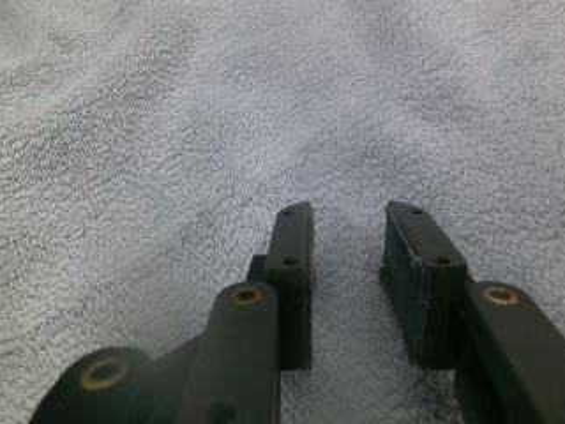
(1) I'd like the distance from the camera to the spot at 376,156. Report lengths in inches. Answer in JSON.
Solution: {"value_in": 5.5}
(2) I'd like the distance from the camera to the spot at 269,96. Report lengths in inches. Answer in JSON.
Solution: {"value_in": 6.4}
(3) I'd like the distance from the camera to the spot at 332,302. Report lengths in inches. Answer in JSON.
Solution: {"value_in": 4.2}
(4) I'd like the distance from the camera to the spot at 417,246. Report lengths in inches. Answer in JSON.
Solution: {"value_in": 3.1}
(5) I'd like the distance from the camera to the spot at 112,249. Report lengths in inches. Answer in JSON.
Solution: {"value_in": 4.8}
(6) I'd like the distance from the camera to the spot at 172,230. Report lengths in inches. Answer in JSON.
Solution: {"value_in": 5.0}
